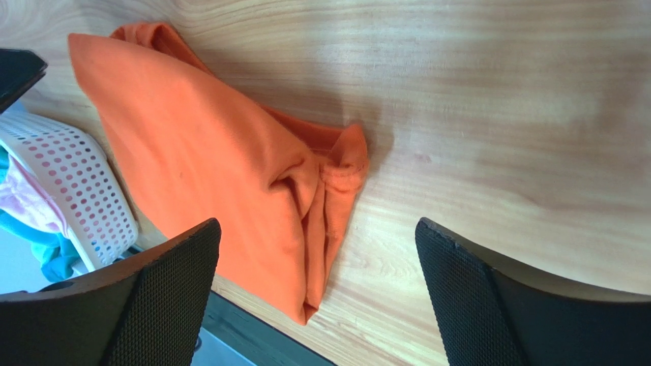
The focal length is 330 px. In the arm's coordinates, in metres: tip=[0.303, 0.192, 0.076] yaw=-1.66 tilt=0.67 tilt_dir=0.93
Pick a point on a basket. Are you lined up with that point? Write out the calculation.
Basket: pixel (55, 150)
Spot straight below the gripper: (368, 175)
Gap right in the image ≈ -0.397 m
Gap up in the image ≈ -0.075 m (measured parallel to the ground, though from here the point appears above the landing spot)
Image right, in the arm's axes = (cos(yaw), sin(yaw)) = (cos(-1.66), sin(-1.66)) = (-0.089, -0.996)
Image up, in the arm's axes = (-sin(yaw), cos(yaw)) = (0.996, -0.089)
Move = gap right × image right + gap up × image up = -0.397 × (-0.089, -0.996) + (-0.075) × (0.996, -0.089) = (-0.039, 0.402) m
New position = tip + move = (0.303, 0.192) + (-0.039, 0.402) = (0.264, 0.594) m
Length of the move = √((-0.039)² + 0.402²) = 0.404 m
Lined up (within 0.02 m)? 0.404 ≥ 0.02, so no
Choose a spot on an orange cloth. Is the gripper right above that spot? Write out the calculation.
Orange cloth: pixel (225, 160)
Spot straight below the gripper: (368, 175)
Gap right in the image ≈ -0.084 m
Gap up in the image ≈ -0.002 m
Image right, in the arm's axes = (cos(yaw), sin(yaw)) = (cos(-1.66), sin(-1.66)) = (-0.089, -0.996)
Image up, in the arm's axes = (-sin(yaw), cos(yaw)) = (0.996, -0.089)
Move = gap right × image right + gap up × image up = -0.084 × (-0.089, -0.996) + (-0.002) × (0.996, -0.089) = (0.005, 0.084) m
New position = tip + move = (0.303, 0.192) + (0.005, 0.084) = (0.308, 0.276) m
Length of the move = √(0.005² + 0.084²) = 0.084 m
Lined up (within 0.02 m)? 0.084 ≥ 0.02, so no
